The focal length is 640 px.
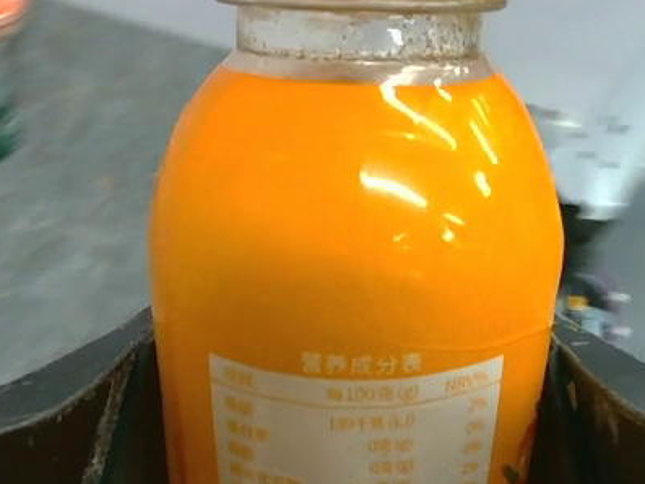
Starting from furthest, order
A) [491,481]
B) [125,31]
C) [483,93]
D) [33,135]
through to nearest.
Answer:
[125,31]
[33,135]
[483,93]
[491,481]

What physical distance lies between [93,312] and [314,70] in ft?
1.66

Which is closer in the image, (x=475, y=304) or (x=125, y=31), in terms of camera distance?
(x=475, y=304)

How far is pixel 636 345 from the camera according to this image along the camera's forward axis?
0.59m

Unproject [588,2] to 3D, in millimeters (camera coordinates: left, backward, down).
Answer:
(-301, -686, -270)

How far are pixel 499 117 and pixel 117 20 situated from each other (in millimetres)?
814

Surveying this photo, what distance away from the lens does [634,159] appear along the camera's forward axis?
453 mm

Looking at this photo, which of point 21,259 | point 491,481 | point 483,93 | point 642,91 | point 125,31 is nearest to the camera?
point 491,481

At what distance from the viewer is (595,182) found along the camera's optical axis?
46.5cm

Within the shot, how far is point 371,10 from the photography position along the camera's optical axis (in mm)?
75

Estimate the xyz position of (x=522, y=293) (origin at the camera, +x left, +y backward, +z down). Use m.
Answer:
(-0.025, -0.080, 0.006)

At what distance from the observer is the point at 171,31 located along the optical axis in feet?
2.63

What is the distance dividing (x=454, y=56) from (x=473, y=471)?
0.05 meters

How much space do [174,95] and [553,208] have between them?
68.8 cm

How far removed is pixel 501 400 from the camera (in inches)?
3.06

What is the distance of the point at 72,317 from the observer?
0.54m

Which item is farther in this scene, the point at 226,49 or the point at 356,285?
the point at 226,49

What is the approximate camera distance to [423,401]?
8.0 centimetres

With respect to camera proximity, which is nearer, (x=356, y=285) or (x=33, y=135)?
(x=356, y=285)

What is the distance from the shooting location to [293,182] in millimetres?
75

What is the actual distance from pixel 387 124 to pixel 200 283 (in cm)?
3.1

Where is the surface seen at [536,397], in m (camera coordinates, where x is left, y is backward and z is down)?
(-0.027, -0.078, 0.019)

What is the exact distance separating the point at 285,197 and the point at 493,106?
31 millimetres
